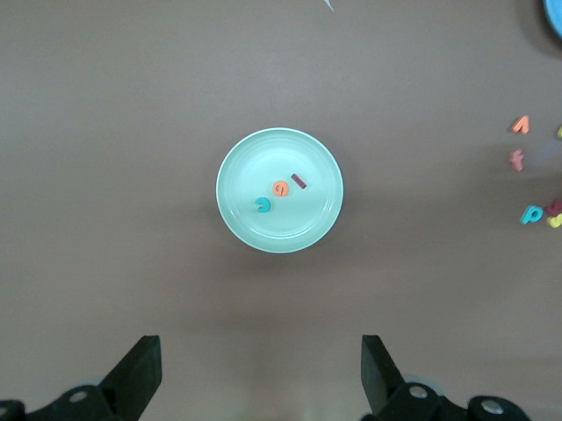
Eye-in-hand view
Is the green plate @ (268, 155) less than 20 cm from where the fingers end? no
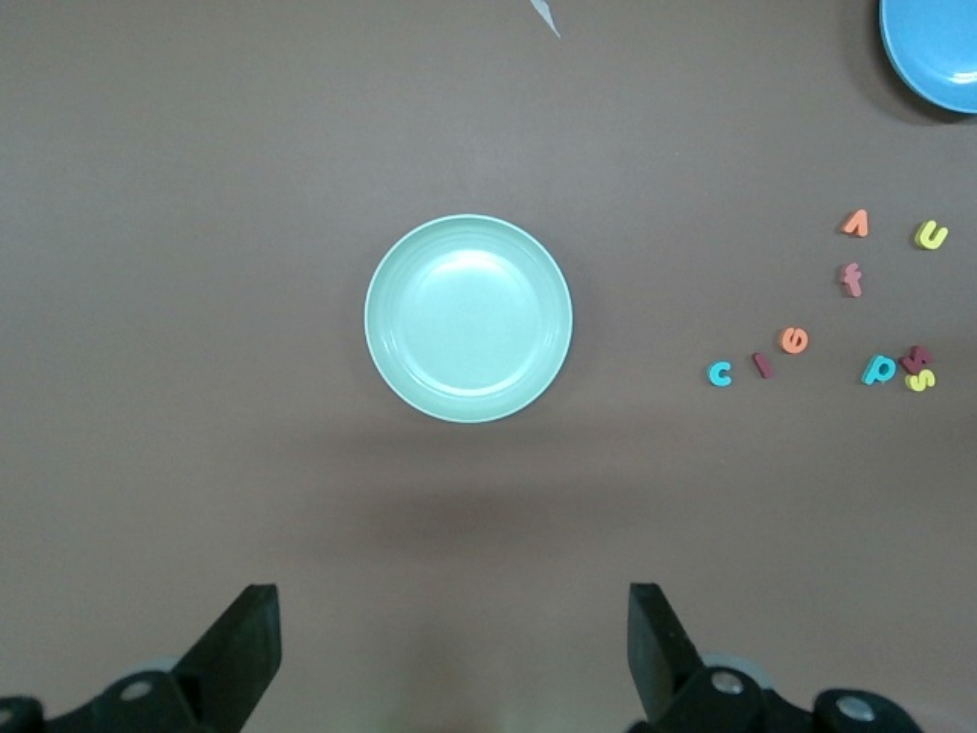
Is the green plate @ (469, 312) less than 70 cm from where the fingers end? yes
